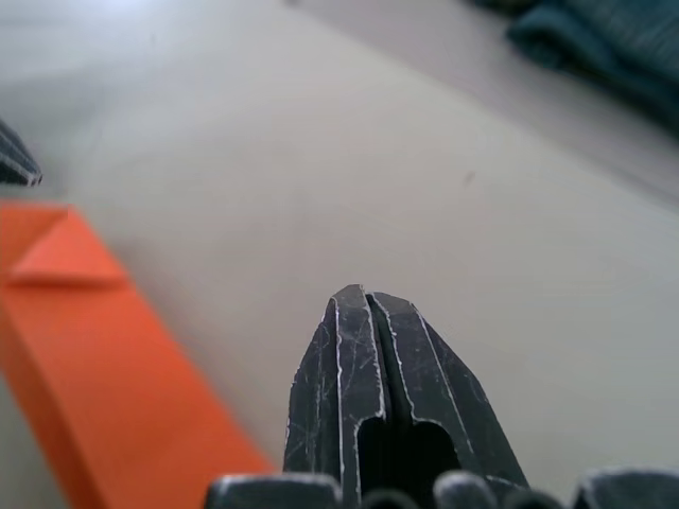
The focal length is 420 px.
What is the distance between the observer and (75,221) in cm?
15.6

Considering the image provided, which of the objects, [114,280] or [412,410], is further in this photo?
[114,280]

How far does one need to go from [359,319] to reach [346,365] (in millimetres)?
12

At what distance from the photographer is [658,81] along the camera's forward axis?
27.8 cm

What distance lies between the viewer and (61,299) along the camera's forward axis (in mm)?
133

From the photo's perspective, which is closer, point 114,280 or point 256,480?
point 256,480

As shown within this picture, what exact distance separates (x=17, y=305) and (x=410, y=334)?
4.91 inches

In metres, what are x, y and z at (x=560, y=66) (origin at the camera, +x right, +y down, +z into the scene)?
(0.172, -0.144, 0.320)

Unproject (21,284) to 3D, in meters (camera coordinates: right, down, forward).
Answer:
(-0.102, 0.011, 0.131)

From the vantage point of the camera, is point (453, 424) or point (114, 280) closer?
point (453, 424)

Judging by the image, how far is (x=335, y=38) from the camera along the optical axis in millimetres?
327

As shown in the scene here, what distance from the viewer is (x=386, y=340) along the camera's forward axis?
7.1 cm

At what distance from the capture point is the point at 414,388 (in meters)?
0.063

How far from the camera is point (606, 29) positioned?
304 millimetres

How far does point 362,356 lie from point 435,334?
0.015m

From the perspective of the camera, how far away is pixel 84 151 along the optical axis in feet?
0.683

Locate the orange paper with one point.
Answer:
(97, 362)
